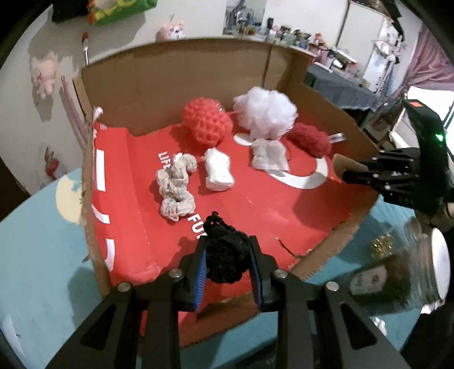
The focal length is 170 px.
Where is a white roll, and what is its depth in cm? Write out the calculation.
Location: (218, 170)
Edge pixels: (206, 170), (230, 168)
Span in the image = √((230 − 206)² + (170 − 168)²) = 24 px
Actual span ≈ 2.7 cm
Depth = focal length × actual span / span in the image = 170 × 2.7 / 24 = 19.1 cm
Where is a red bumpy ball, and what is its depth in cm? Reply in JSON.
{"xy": [205, 122], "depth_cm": 18.6}
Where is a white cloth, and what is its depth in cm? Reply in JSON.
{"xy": [269, 156], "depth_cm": 20.9}
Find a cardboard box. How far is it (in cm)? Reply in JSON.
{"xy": [176, 71], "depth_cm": 17.8}
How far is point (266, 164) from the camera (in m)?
0.208
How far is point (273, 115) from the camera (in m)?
0.215
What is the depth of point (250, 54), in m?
0.201
